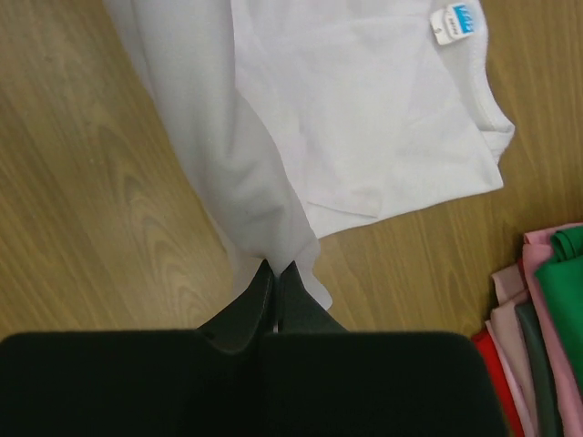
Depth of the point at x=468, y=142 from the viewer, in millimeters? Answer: 275 mm.
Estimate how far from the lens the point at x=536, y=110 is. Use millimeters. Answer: 286 mm.
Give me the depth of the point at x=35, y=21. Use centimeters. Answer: 21.5 cm.
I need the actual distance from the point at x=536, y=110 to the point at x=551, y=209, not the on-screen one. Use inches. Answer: 3.5 in.
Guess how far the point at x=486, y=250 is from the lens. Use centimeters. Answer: 31.2 cm.
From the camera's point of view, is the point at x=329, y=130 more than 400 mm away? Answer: No.
